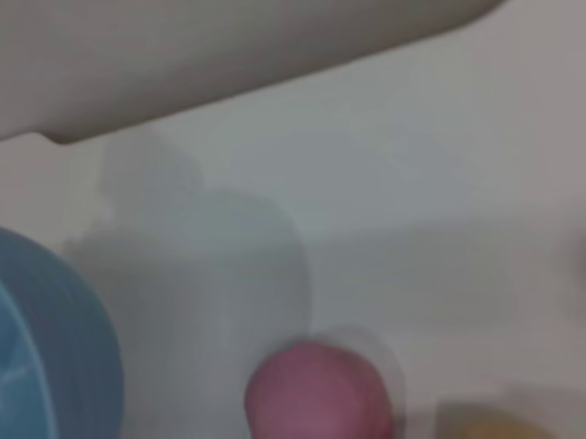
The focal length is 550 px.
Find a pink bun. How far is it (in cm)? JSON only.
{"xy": [316, 393], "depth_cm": 21.1}
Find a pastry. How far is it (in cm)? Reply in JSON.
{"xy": [486, 422], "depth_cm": 21.7}
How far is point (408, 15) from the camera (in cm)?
32.6
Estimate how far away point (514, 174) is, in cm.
25.3
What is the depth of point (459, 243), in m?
0.253
